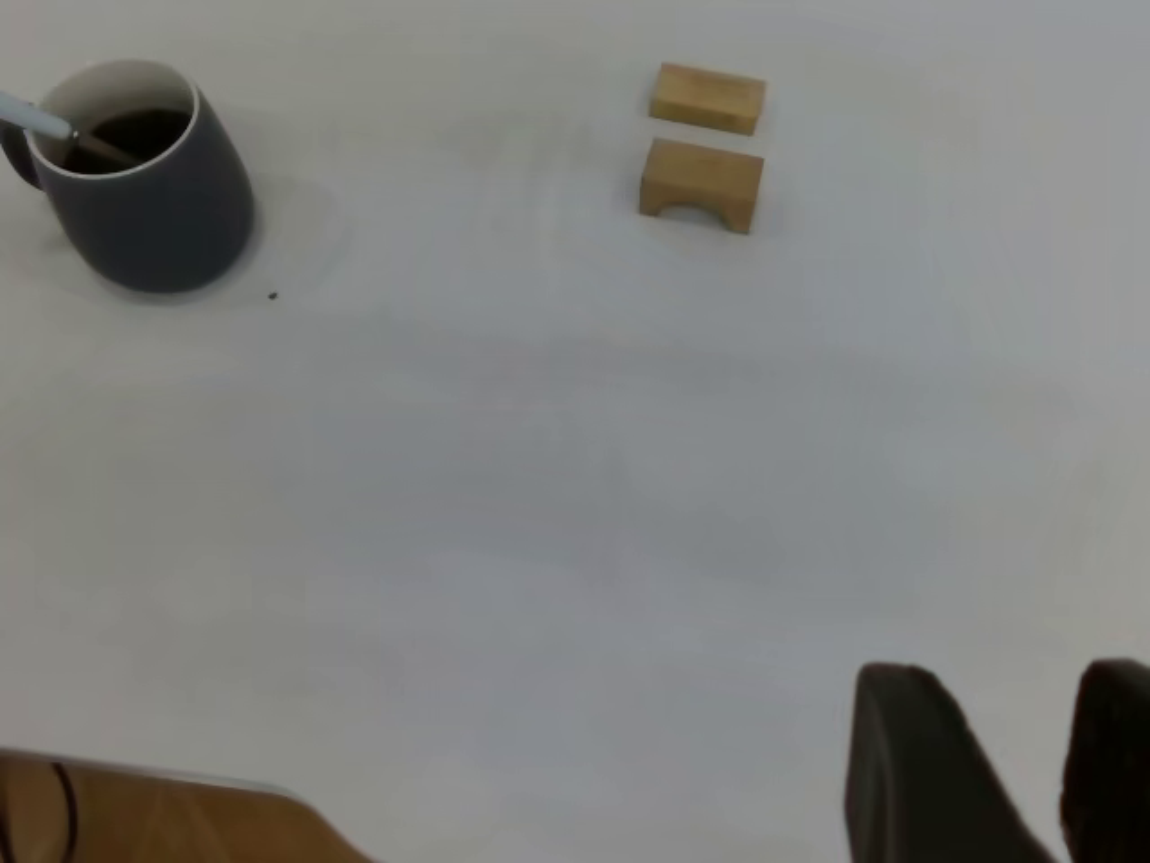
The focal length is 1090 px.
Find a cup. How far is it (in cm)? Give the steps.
Location: (153, 205)
Edges: (67, 234), (217, 120)
Apparent size = sqrt((217 - 67)^2 + (234 - 120)^2) = 188 px
True size ≈ 9.3 cm
Distance from the camera = focal length * true size / apparent size = 1090 * 9.3 / 188 = 53.9 cm
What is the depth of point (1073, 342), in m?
0.560
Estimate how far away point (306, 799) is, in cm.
45.0
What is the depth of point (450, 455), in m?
0.525
